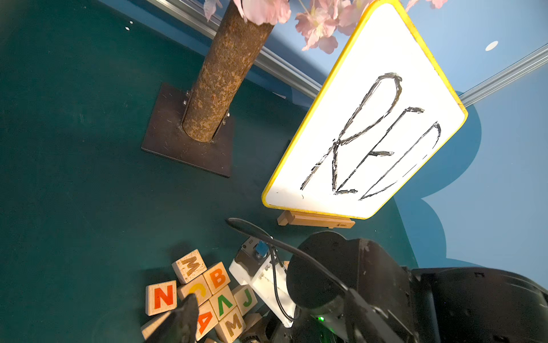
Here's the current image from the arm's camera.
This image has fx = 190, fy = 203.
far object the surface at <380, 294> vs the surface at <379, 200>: the surface at <379, 200>
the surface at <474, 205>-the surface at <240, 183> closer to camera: the surface at <240, 183>
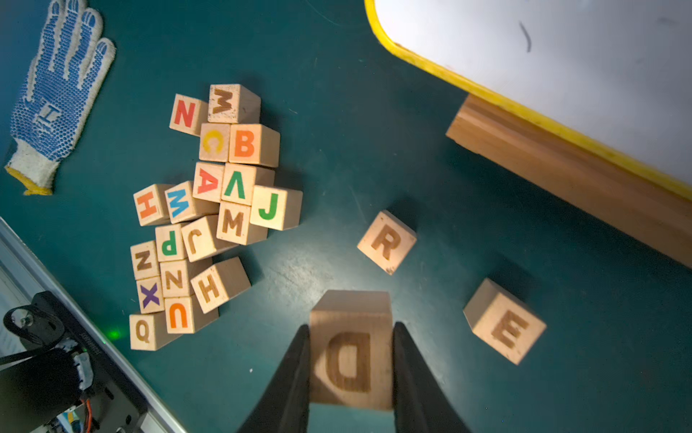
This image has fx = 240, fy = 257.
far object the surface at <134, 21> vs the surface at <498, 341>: the surface at <134, 21>
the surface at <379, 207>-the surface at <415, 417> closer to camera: the surface at <415, 417>
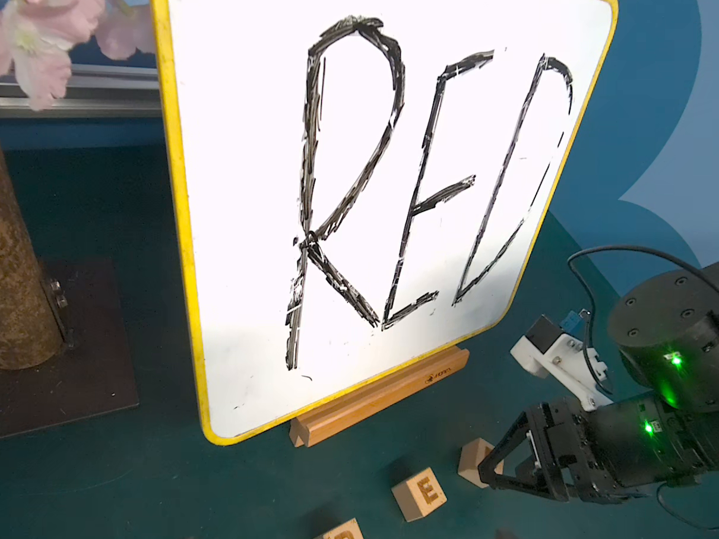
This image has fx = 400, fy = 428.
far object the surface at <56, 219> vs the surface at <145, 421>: the surface at <56, 219>
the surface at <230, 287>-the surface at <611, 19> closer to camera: the surface at <230, 287>
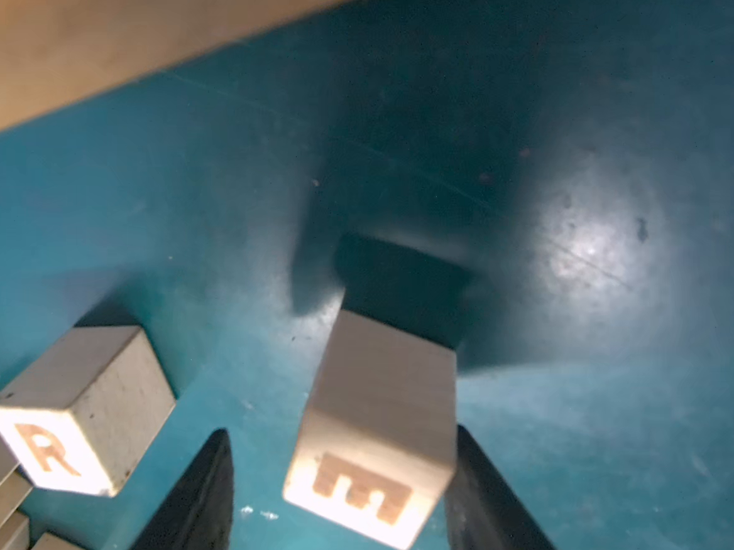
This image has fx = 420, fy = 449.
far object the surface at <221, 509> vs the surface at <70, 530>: the surface at <70, 530>
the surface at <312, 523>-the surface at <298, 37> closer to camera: the surface at <298, 37>
